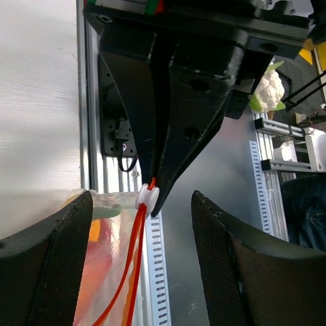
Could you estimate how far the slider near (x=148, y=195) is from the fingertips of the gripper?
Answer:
8 millimetres
